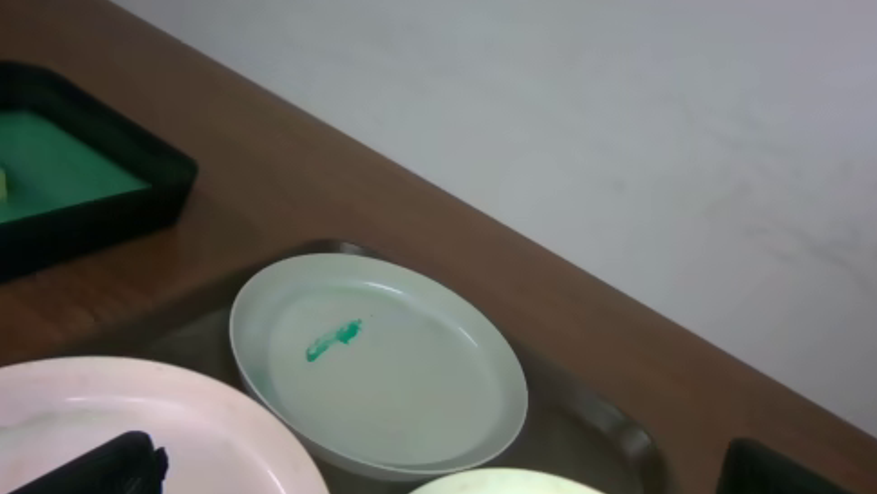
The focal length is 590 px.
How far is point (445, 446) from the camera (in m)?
0.343
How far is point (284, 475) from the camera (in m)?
0.275
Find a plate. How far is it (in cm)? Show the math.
Location: (378, 362)
Edge pixels: (271, 266), (484, 460)
Size in the image = √((484 - 271)² + (460 - 266)²) = 288 px
Physical size ≈ 18.5 cm
Distance from the camera = focal length × physical size / size in the image = 590 × 18.5 / 288 = 37.9 cm
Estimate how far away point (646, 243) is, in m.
0.619
